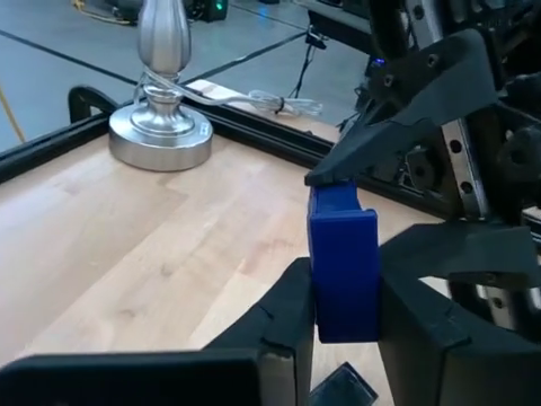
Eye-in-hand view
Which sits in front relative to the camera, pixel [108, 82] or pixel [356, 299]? Pixel [356, 299]
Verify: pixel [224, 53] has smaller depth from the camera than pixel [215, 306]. No
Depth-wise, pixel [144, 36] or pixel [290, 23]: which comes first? Pixel [144, 36]
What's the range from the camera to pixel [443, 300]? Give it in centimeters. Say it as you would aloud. Seven centimetres
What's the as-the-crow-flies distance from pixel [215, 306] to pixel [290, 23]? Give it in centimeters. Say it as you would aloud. Five hundred twenty-eight centimetres
